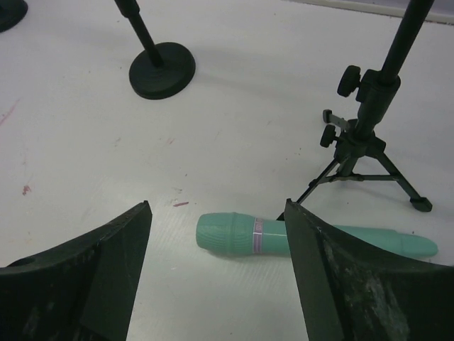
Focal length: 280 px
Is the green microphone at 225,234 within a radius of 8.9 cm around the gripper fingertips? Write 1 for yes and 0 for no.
0
